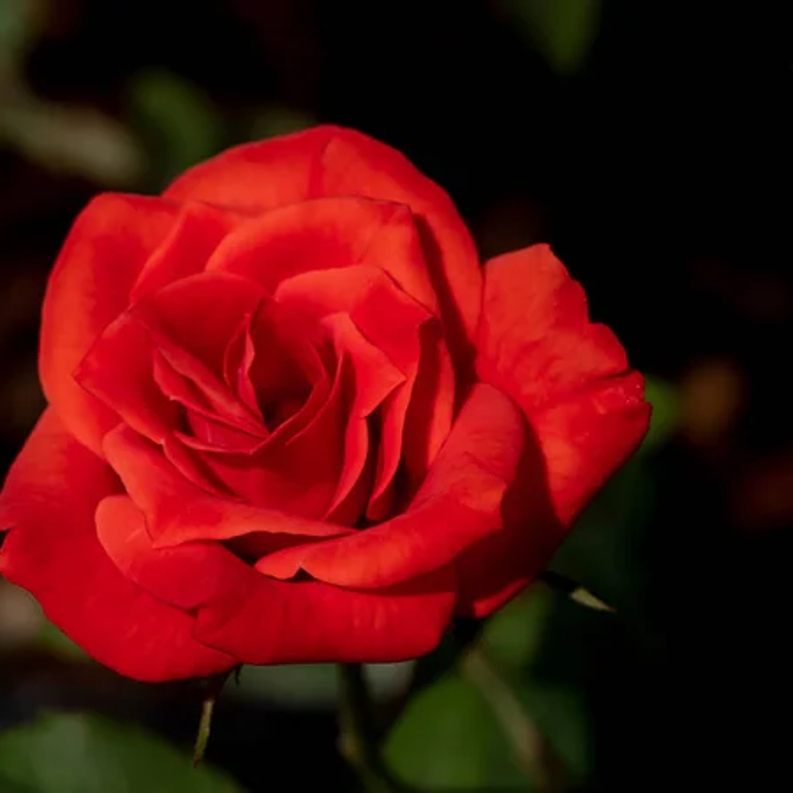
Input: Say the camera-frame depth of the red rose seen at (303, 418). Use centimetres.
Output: 24.6 cm
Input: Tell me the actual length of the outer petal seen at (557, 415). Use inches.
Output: 1.7 in
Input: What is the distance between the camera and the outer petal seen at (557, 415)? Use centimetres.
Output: 24.6 cm
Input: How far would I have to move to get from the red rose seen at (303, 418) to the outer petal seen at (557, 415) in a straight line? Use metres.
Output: 0.033 m
